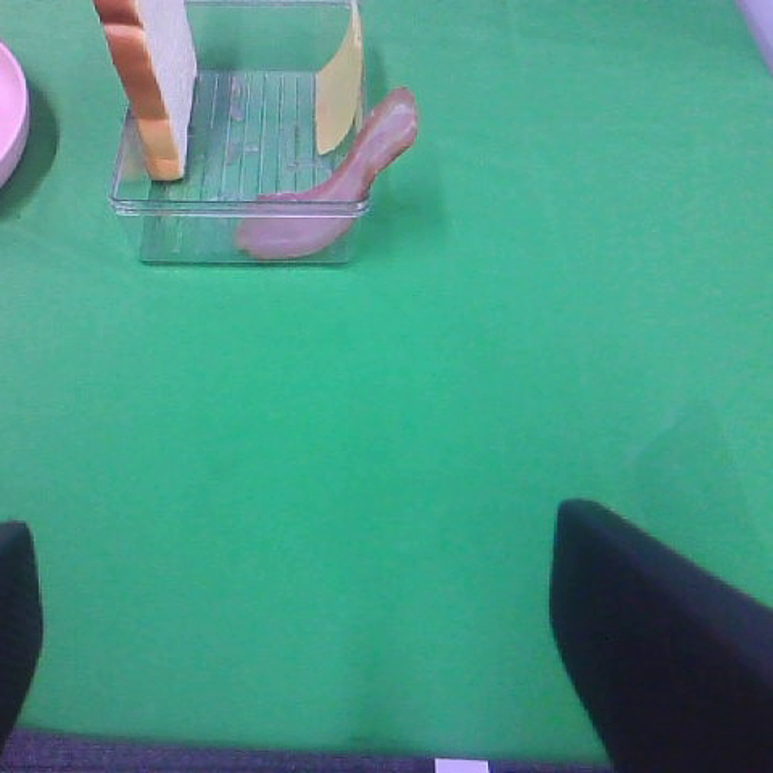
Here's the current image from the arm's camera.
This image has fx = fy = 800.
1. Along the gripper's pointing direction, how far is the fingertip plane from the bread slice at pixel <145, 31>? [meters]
0.325 meters.
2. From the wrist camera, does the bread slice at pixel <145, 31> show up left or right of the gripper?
Left.
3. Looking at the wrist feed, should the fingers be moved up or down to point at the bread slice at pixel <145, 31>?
Up.
